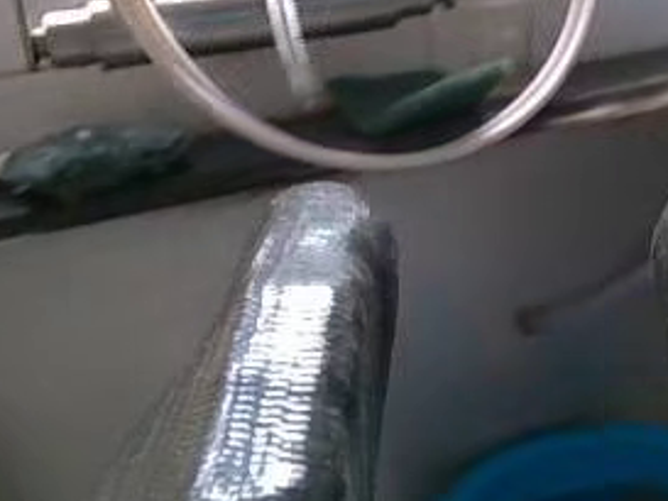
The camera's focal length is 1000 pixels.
Say the depth of pixel column 307, row 294.
a) 153 mm
b) 17 mm
c) 74 mm
d) 36 mm

c

Which has the larger distance to the camera, pixel column 250, row 375 or pixel column 441, row 169?
a) pixel column 441, row 169
b) pixel column 250, row 375

a

Measure pixel column 307, row 294 to pixel column 534, row 292, straight line.
a) 1626 mm
b) 831 mm
c) 425 mm
d) 217 mm

c

the depth at pixel column 177, row 228?
a) 268 mm
b) 438 mm

b

Could you work out the distance between pixel column 250, row 375 and pixel column 441, row 169?
a) 226 mm
b) 395 mm
c) 129 mm

b

